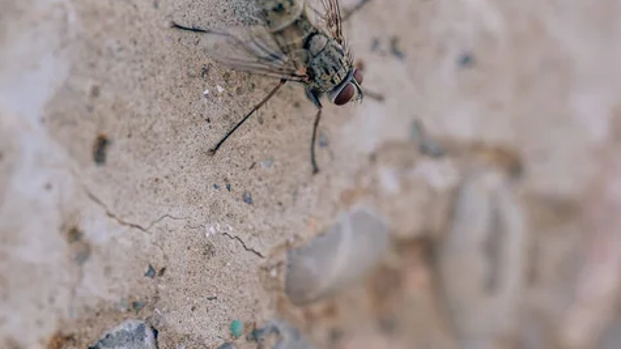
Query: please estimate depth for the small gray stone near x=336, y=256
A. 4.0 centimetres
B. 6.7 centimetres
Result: B
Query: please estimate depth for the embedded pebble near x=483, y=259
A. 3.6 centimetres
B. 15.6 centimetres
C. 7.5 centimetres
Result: C
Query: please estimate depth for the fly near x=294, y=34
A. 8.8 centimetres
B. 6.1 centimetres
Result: B
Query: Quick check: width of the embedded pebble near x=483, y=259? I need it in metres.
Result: 0.006 metres.
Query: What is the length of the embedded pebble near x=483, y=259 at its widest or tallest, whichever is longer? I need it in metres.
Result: 0.012 metres.
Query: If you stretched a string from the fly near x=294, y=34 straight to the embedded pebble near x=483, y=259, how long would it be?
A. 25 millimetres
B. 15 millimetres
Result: A
